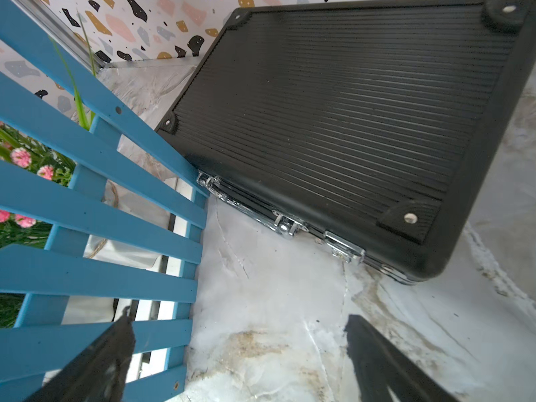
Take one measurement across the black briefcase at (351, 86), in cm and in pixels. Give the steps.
Physical size ≈ 29.7 cm
Endpoints: (222, 28), (496, 152)
Size in pixels = √((496 − 222)² + (152 − 28)²) = 301 px
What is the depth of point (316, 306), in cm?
19.2
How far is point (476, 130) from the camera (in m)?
0.137
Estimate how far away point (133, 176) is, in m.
0.181
